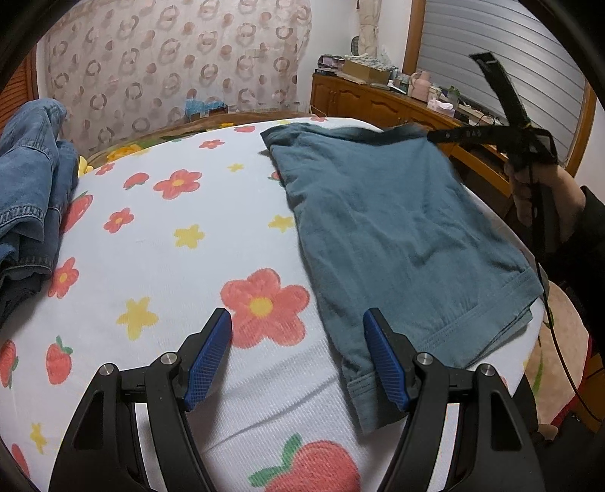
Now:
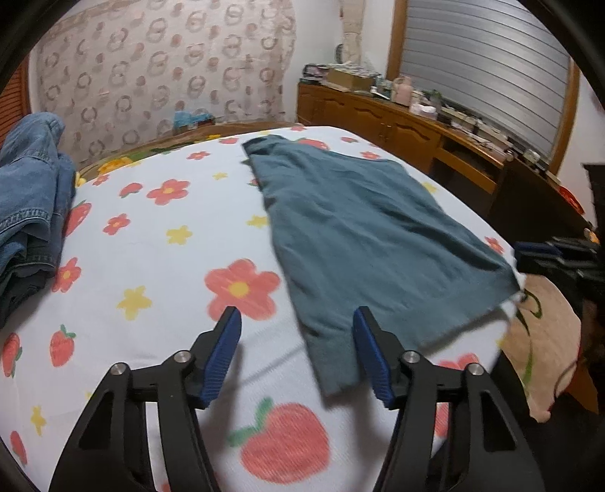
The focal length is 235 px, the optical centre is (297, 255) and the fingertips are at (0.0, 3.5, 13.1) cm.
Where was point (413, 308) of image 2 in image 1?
[450, 325]
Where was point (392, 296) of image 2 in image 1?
[429, 312]
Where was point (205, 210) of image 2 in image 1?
[219, 206]
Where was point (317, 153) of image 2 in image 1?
[343, 145]
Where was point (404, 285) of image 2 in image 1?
[440, 298]
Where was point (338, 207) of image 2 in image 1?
[372, 208]
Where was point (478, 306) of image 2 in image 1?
[505, 314]
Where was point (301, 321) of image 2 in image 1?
[333, 347]
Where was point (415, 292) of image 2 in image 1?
[451, 305]
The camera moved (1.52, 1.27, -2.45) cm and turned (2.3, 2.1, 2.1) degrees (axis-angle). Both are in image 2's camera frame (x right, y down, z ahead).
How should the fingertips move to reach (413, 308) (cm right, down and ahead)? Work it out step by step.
Same point in image 1: (450, 325)
Lens distortion: too large to triangulate
Depth by eye: about 14.3 cm
Right of the camera: about 7.9 cm
Down from the camera: about 3.6 cm
From the fingertips = (right, down, depth) - fingertips = (7.9, 3.6, 14.3) - (0.0, 3.5, 13.1) = (7.9, 0.1, 1.2) cm
Is that point where the fingertips would close? no
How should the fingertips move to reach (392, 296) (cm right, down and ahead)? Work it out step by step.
Same point in image 1: (429, 312)
Lens distortion: too large to triangulate
Depth by eye: about 15.4 cm
Right of the camera: about 6.7 cm
Down from the camera: about 2.9 cm
From the fingertips = (right, down, depth) - fingertips = (6.7, 2.9, 15.4) - (0.0, 3.5, 13.1) = (6.7, -0.6, 2.3) cm
Is that point where the fingertips would close? no
